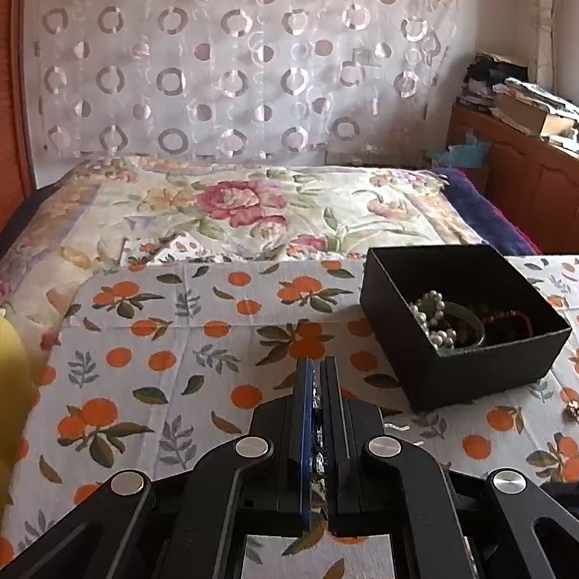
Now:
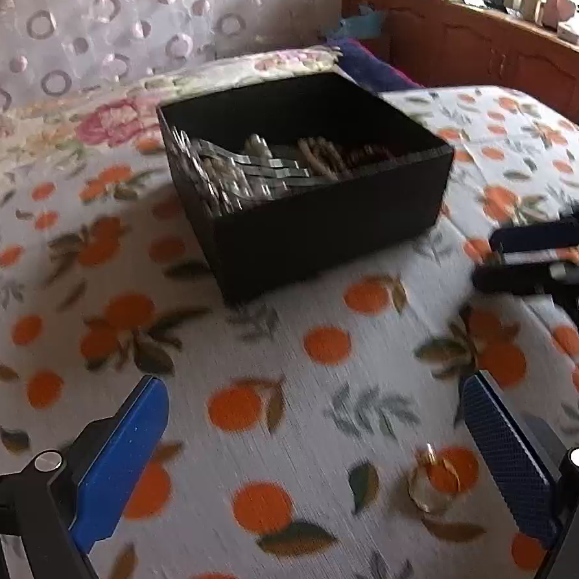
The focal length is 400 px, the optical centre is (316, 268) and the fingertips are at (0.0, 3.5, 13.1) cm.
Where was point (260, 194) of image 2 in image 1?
[446, 341]
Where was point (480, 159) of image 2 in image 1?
[575, 325]
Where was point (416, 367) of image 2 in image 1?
[527, 466]
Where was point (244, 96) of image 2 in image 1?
[433, 259]
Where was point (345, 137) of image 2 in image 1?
[493, 299]
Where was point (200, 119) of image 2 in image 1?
[399, 269]
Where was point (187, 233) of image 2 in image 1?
[378, 352]
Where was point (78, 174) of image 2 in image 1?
[271, 273]
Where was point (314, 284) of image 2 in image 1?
[468, 406]
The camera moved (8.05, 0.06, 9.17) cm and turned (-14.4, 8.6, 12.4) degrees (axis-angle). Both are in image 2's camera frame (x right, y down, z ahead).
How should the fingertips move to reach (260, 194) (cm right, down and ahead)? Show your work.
Match in image 1: (446, 341)
Lens distortion: small
Without the rotation = (446, 341) rotated by (14.4, -8.6, -12.4) degrees = (383, 217)
Disparity in x = 383 − 260 = 123 px
Pixels from centre = 383 − 316 = 67 px
Depth = (focal length × move right − pixels from centre × move ahead) / disparity = (400 × 8.05 − 67 × 9.17) / 123 = (3220 − 614.39) / 123 = 2605.61 / 123 = 21.2 cm
Right of the camera = (x − centre x) × depth / focal length = (260 − 316) × 21.2 / 400 = -3.0 cm
Down from the camera = (y − centre y) × depth / focal length = (194 − 268) × 21.2 / 400 = -3.9 cm
From the fingertips = (right, down, depth) − fingertips = (-3.0, -3.9, 21.2) − (0.0, 3.5, 13.1) = (-3.0, -7.4, 8.1) cm
Between the fingers? no
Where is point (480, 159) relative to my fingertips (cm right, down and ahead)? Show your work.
Match in image 1: (575, 325)
Lens distortion: too large to triangulate
Estimated depth ≈ 29.0 cm
Right of the camera ≈ 13.1 cm
Down from the camera ≈ -8.7 cm
From the fingertips = (right, down, depth) − fingertips = (13.1, -8.7, 29.0) − (0.0, 3.5, 13.1) = (13.1, -12.2, 15.9) cm
Between the fingers? no
